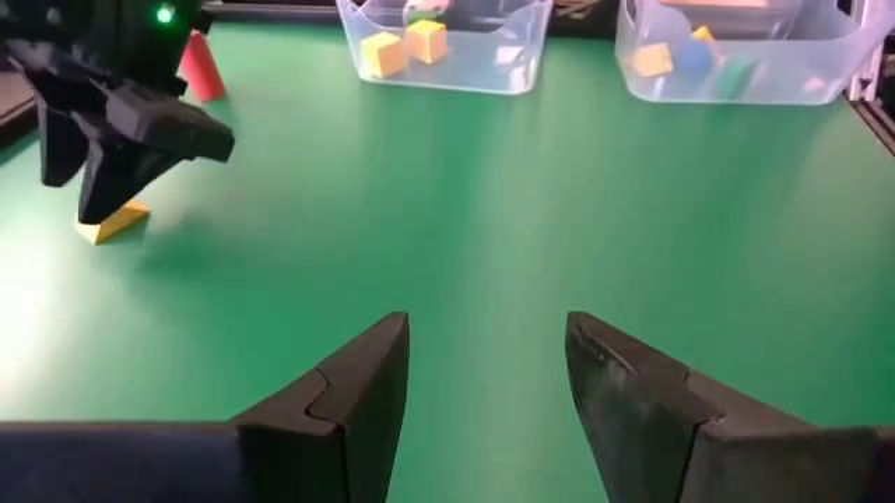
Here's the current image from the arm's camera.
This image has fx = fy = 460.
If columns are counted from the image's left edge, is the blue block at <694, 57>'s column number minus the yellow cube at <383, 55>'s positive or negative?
positive
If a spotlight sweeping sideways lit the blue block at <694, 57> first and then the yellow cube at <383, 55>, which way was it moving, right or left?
left
